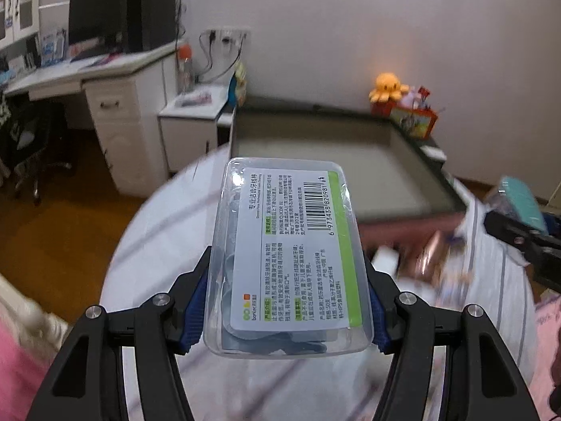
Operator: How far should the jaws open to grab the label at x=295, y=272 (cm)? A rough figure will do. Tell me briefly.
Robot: Around 5 centimeters, I'd say.
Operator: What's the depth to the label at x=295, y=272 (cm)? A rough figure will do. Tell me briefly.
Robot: Approximately 8 centimeters.
